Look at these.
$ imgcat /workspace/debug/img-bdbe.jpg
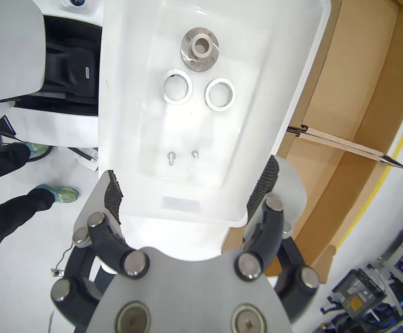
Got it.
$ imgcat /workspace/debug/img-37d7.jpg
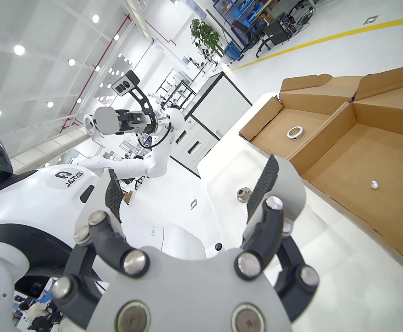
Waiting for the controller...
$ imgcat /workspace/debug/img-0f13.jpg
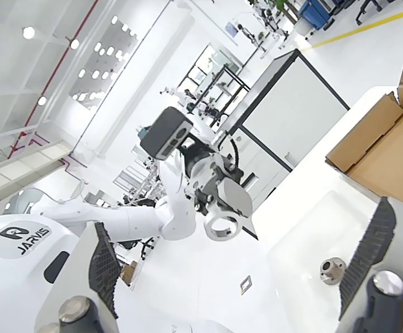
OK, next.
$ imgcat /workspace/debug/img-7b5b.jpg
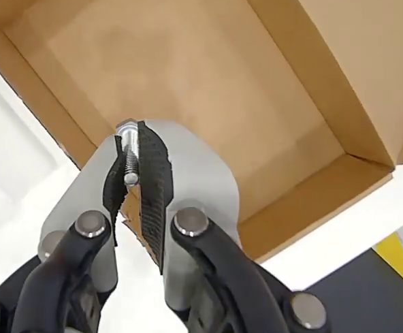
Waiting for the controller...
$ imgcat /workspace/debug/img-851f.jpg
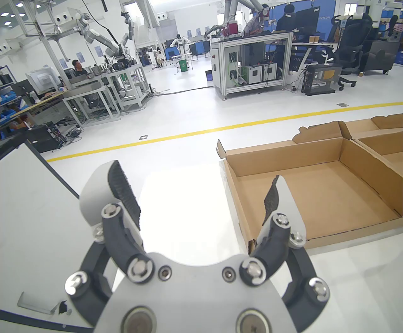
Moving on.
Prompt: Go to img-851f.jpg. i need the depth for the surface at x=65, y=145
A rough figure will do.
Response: 2.67 meters

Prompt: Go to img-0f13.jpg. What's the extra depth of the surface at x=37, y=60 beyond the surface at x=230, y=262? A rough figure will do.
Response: 3.18 meters

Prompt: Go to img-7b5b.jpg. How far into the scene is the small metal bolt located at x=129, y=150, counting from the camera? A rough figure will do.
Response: 0.12 meters

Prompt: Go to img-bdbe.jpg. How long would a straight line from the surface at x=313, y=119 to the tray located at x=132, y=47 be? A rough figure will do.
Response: 0.33 meters

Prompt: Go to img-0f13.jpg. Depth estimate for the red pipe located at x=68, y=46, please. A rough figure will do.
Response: 6.05 meters

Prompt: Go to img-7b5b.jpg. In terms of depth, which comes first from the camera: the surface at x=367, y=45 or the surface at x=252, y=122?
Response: The surface at x=367, y=45

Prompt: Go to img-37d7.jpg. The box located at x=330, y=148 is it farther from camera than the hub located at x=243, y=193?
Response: No

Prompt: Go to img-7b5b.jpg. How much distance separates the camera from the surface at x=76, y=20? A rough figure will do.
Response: 0.29 meters

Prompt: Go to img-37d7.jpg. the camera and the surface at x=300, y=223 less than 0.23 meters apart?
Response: No

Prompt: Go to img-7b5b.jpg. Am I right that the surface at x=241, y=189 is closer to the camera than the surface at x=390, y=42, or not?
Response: No

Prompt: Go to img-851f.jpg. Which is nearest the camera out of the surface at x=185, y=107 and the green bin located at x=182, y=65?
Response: The surface at x=185, y=107

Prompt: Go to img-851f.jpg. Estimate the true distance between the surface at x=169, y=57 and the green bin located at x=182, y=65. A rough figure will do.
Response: 0.96 meters

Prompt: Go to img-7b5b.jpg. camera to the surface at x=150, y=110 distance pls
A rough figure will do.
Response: 0.32 meters

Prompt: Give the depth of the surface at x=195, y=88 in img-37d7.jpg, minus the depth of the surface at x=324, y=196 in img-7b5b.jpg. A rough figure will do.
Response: 5.10 meters

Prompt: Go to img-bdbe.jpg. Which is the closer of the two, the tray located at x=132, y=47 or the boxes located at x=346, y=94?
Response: The tray

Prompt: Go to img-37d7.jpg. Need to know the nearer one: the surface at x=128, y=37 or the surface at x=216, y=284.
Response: The surface at x=216, y=284

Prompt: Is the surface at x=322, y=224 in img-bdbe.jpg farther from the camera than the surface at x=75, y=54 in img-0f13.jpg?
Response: No

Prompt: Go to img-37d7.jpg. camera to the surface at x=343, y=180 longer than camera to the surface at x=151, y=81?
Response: No

